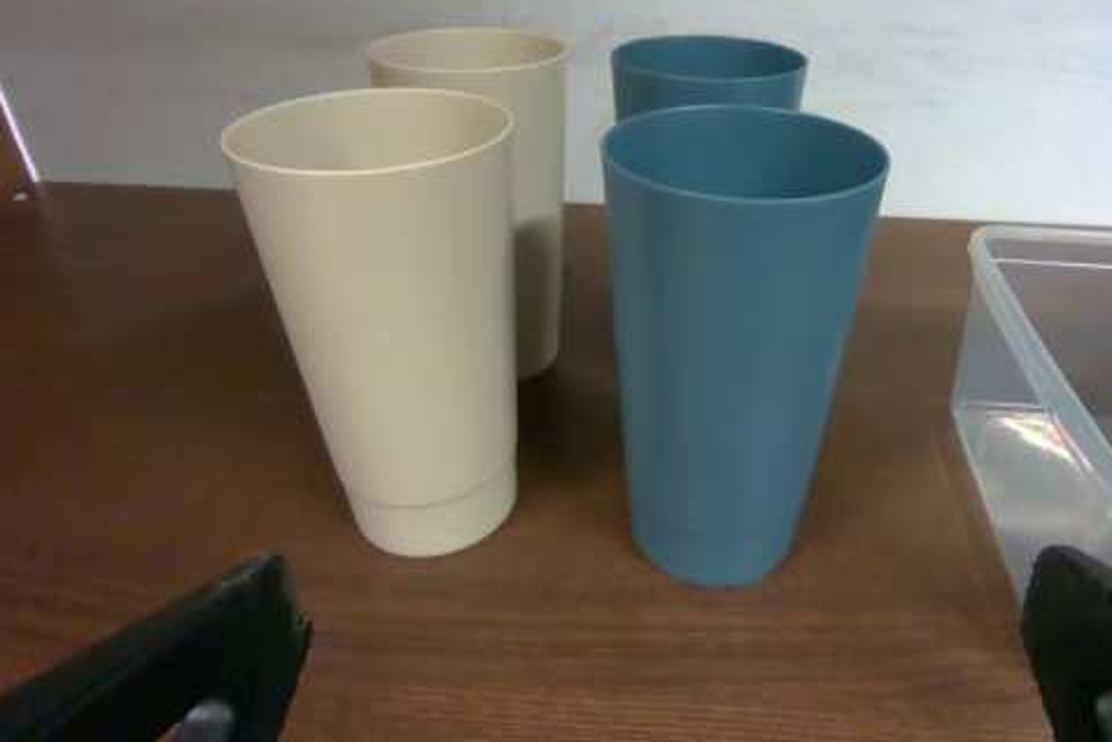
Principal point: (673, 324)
Locate the blue cup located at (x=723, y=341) in 3D relative to the camera. Output x, y, z in cm, where the axes are x forward, y left, z up. Answer: (22.8, -1.6, -0.5)
